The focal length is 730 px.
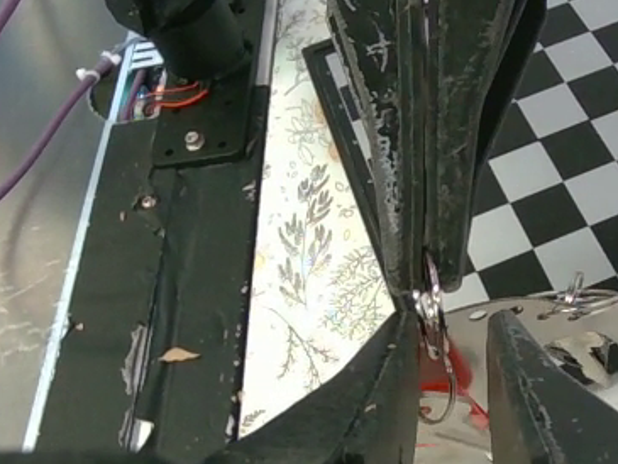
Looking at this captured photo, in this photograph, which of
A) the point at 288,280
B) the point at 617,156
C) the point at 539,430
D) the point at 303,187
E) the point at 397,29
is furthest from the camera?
the point at 303,187

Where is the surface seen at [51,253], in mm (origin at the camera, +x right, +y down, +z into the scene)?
(-172, 15, 547)

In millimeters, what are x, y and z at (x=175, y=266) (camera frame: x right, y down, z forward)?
(-84, 23, 508)

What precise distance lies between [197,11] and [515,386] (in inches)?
18.82

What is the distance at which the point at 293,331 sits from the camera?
0.456 m

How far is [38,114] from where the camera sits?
632 mm

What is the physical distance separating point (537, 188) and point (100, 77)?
14.91 inches

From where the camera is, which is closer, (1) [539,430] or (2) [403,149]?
(1) [539,430]

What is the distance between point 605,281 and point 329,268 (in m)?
0.173

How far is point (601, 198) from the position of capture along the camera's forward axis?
1.354 ft

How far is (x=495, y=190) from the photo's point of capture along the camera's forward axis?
17.30 inches

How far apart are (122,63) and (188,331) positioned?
267 mm

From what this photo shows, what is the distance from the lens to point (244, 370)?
45.3 cm

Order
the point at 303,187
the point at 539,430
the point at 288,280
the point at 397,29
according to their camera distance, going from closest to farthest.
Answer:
the point at 539,430, the point at 397,29, the point at 288,280, the point at 303,187

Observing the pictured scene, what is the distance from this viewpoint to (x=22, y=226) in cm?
56.9

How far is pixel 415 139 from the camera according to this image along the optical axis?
139 mm

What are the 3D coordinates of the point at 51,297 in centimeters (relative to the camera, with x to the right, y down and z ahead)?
(-16.5, 4.3, 52.5)

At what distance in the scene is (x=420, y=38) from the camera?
0.132 meters

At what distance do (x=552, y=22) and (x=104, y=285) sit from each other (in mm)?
355

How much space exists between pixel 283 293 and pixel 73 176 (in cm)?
20.5

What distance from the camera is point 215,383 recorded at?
0.453m

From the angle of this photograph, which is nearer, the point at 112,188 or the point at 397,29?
the point at 397,29
